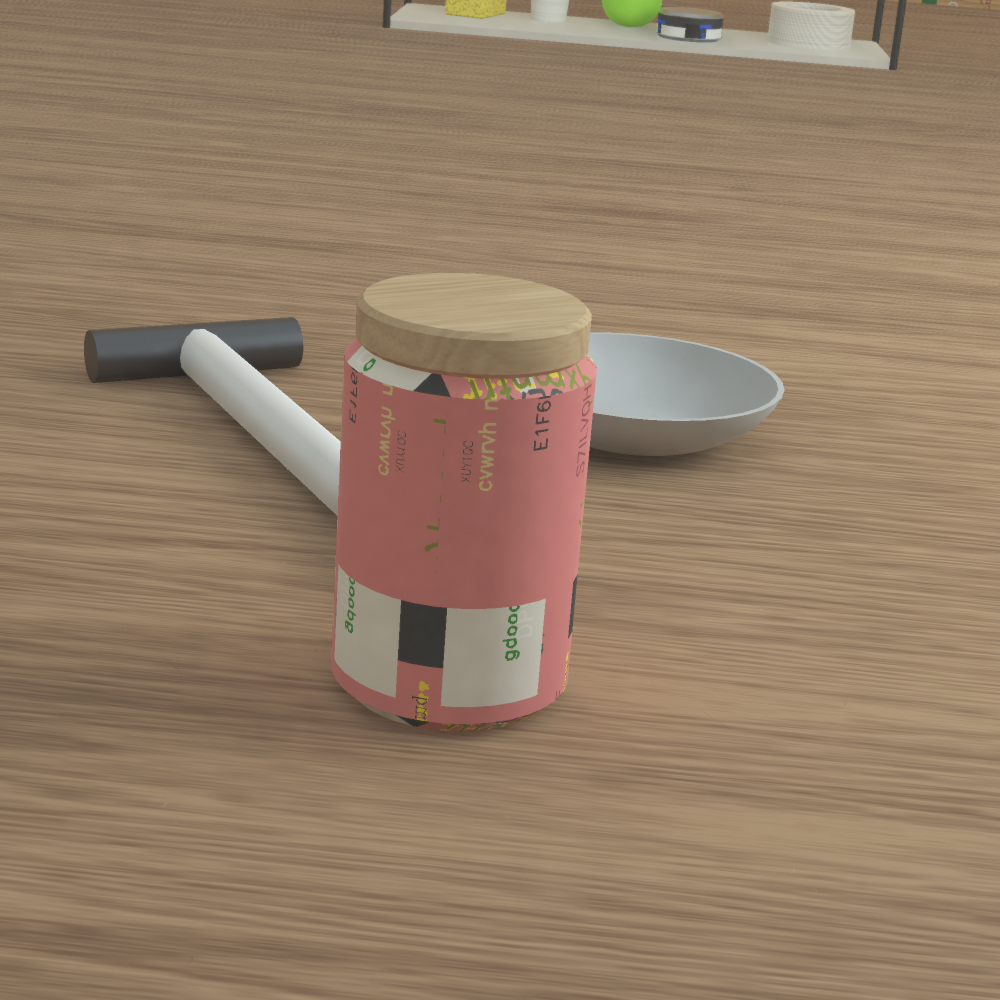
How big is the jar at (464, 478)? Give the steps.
True size ≈ 15.5 cm
Endpoints: (453, 730), (474, 274)
Size in pixels = sqrt((474 - 453)^2 + (730 - 274)^2) = 456 px
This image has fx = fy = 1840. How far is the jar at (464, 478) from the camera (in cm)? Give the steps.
Distance = focal length * true size / size in pixels = 1840 * 15.5 / 456 = 62.5 cm
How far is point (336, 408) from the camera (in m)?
0.93
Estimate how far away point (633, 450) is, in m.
0.87
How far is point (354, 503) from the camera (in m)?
0.60
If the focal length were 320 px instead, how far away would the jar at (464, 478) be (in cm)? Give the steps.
Distance = focal length * true size / size in pixels = 320 * 15.5 / 456 = 10.9 cm
